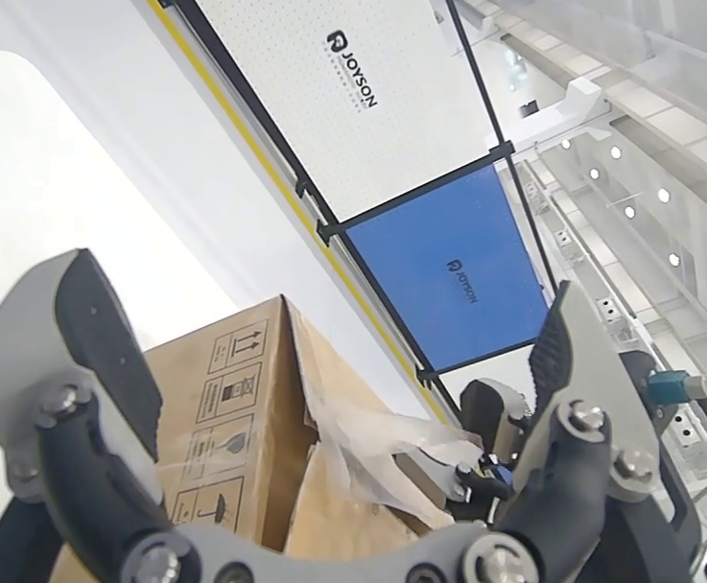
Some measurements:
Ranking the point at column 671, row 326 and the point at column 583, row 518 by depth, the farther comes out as the point at column 671, row 326.
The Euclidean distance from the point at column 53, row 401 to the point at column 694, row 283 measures seven hundred seventy-eight centimetres.
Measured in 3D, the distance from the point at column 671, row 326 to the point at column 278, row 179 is six hundred sixteen centimetres.
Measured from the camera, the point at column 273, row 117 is two hundred thirty centimetres away.
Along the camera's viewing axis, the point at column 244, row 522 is twenty-three centimetres out.
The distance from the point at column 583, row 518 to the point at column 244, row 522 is twenty centimetres.
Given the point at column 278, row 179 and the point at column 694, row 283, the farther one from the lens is the point at column 694, row 283.
